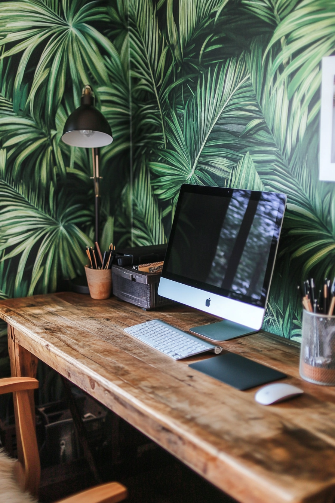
The camera is separated from the white wireless keyboard at pixel [171, 339] by 1.74 m.
Judging by eye, the black storage tray at pixel [137, 287] is 2.03 m from the camera.
Along the optical axis, the black desk lamp at pixel [89, 137] is offset behind the imac computer at pixel [223, 255] by 0.42 m.
The depth gap between the dark green desk mat at pixel [237, 371] and the farther spot at [233, 46] is 0.33 m.
The distance between the lens and the computer stand at pixel [222, 330] is 1.83 m.
The spot at [18, 181] is at a depth of 2.17 m.
